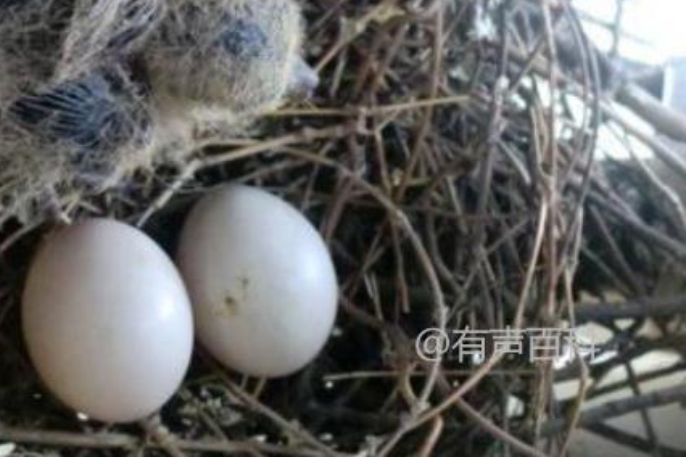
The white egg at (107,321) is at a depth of twenty-seven centimetres.
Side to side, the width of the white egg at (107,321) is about two centimetres.
